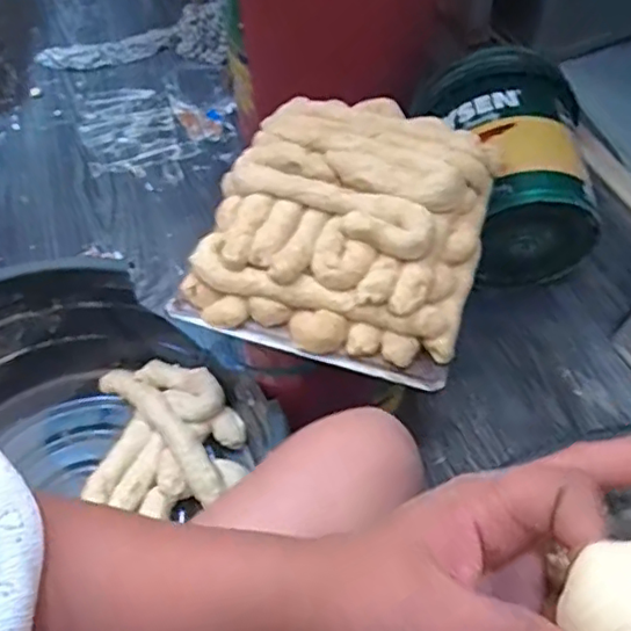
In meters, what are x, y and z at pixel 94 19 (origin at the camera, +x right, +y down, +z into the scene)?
(-0.564, -0.757, 1.710)

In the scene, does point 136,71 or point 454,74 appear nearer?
point 454,74

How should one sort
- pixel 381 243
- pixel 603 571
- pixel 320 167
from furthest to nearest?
1. pixel 320 167
2. pixel 381 243
3. pixel 603 571

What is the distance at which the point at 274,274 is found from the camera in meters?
0.743

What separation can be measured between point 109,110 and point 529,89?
2.937ft

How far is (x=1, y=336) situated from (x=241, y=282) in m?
0.460

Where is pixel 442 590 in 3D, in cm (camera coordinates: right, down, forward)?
(4.1, 9.0, 21.9)

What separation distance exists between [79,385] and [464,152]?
0.702m

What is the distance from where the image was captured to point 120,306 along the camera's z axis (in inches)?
40.49

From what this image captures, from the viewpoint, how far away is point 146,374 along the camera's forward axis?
1.057 metres

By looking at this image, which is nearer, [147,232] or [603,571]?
[603,571]

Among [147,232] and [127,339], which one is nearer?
[127,339]

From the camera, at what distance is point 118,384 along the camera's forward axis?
3.491 ft

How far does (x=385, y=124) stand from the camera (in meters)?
0.880

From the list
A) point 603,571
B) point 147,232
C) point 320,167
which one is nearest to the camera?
point 603,571

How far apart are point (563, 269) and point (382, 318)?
57.1 cm

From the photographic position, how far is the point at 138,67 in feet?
5.106

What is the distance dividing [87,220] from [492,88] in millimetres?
820

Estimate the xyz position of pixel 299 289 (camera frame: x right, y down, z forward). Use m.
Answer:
(-0.018, -0.029, 0.751)

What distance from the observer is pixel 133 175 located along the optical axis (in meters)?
1.363

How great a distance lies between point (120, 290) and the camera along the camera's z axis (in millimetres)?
996

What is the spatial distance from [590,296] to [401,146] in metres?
0.529

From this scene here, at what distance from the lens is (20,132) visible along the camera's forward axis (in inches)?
57.96
